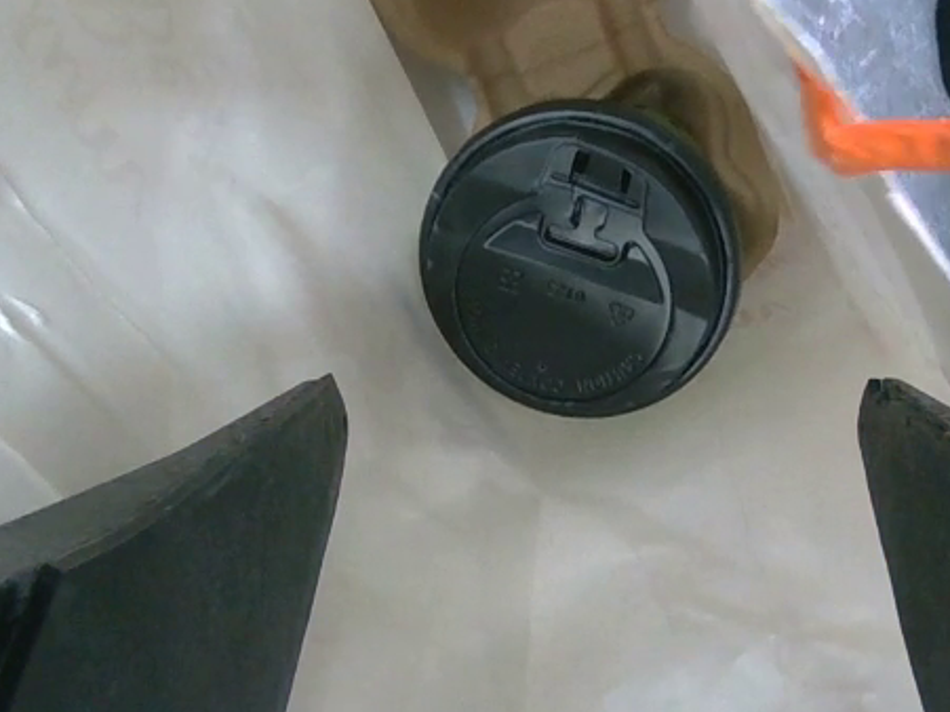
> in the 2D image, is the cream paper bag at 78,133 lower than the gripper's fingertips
No.
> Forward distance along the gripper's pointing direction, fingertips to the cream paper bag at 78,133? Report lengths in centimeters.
Roughly 15.2 cm.
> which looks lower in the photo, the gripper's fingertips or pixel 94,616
In the photo, pixel 94,616 appears lower than the gripper's fingertips.
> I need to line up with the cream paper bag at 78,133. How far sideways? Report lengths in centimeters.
Approximately 17.6 cm left.
